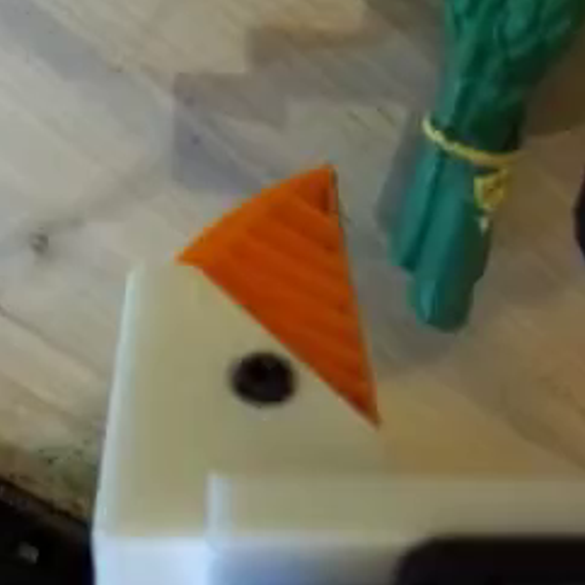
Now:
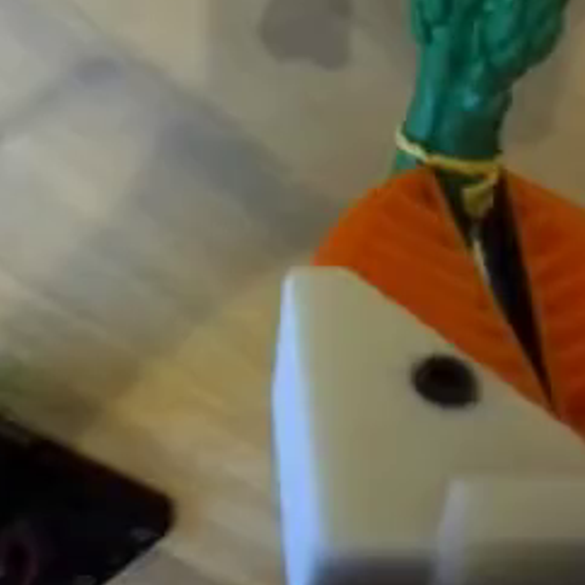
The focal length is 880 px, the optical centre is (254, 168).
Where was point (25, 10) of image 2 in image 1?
[116, 82]
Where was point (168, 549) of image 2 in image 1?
out of view
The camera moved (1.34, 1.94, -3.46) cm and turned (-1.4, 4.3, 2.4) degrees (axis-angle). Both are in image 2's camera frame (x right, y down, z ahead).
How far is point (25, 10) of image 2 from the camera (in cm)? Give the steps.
Match in image 1: (116, 82)
Lens distortion: small
Corrected for the turn = (116, 82) rotated by (1.4, -4.3, -2.4) degrees = (43, 66)
Shift in y = 66 - 10 = 56 px
Pixels from centre = 66 - 168 = -102 px
Depth = (focal length * move down - pixels from centre * move ahead) / shift = (880 * 1.94 - (-102) * (-3.46)) / 56 = (1707.2 - 352.92) / 56 = 1354.28 / 56 = 24.2 cm
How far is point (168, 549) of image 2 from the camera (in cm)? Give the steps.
Match in image 1: out of view, so can't triangulate
Estimated depth: about 39.5 cm
